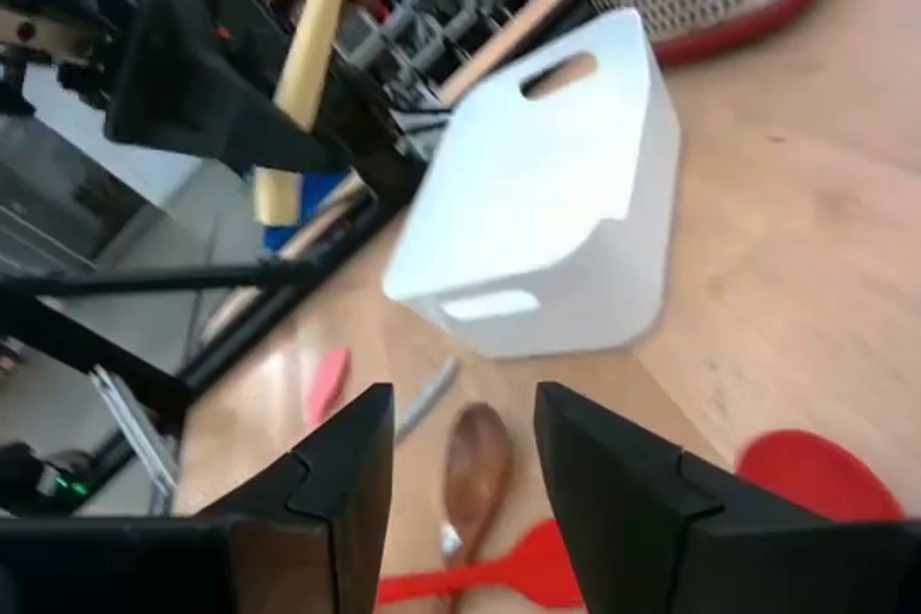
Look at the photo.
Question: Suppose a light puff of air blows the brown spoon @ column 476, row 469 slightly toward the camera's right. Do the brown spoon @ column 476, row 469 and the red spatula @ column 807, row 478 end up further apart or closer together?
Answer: closer together

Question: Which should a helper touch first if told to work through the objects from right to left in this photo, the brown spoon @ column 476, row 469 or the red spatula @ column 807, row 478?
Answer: the red spatula

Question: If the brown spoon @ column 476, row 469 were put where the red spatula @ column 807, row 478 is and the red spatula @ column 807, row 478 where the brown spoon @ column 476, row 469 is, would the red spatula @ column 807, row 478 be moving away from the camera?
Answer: yes

